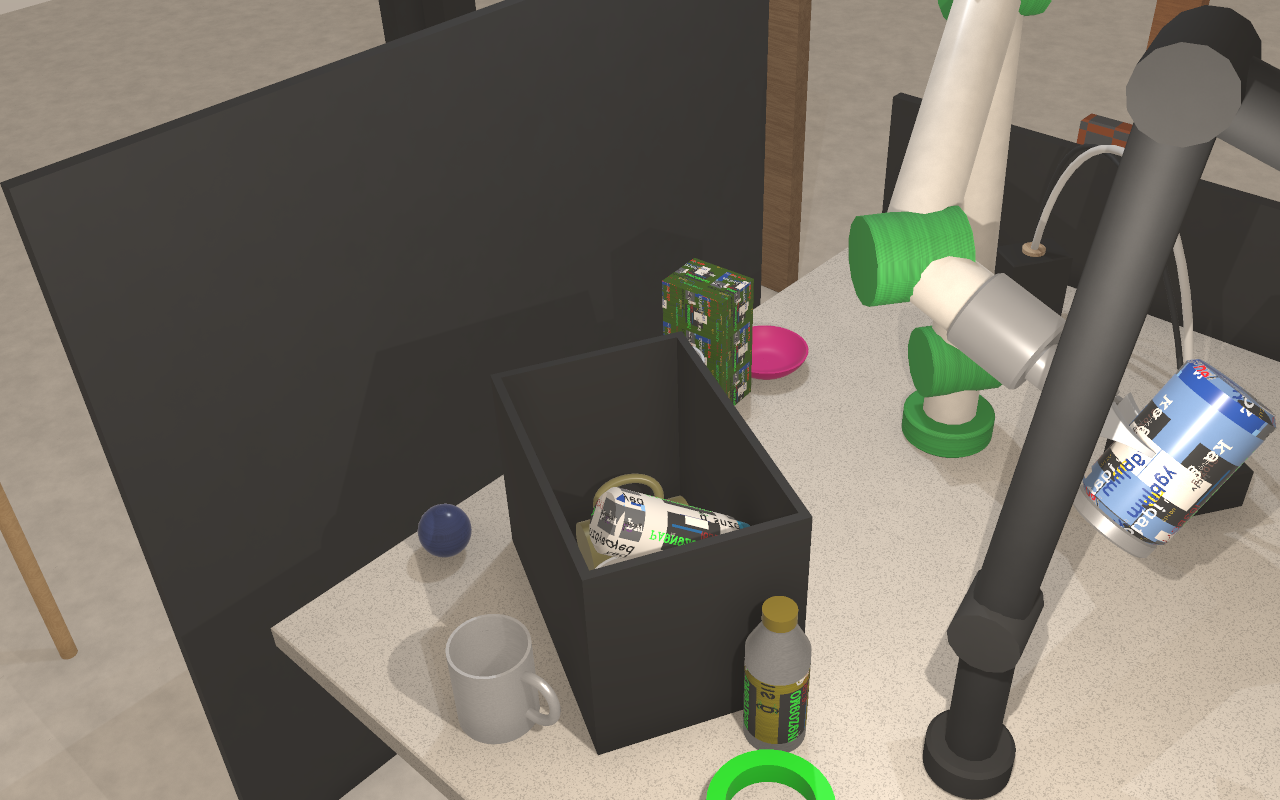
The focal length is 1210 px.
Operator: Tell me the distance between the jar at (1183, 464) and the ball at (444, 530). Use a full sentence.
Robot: Between the jar at (1183, 464) and the ball at (444, 530), the distance is 70.7 centimetres.
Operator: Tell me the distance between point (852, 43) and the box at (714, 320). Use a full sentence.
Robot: Between point (852, 43) and the box at (714, 320), the distance is 311.3 centimetres.
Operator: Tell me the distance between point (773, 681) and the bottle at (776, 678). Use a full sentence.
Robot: Between point (773, 681) and the bottle at (776, 678), the distance is 0.5 centimetres.
